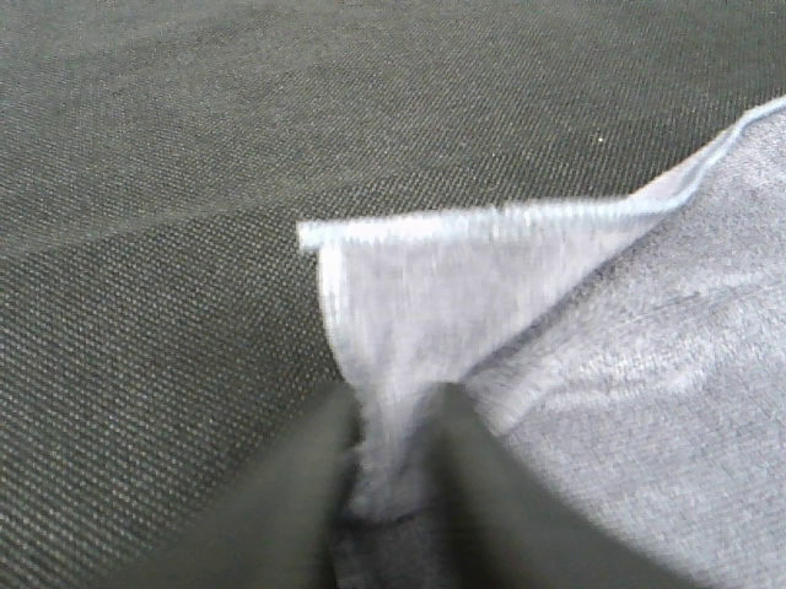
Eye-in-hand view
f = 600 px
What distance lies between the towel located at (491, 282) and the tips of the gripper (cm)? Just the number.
4.2
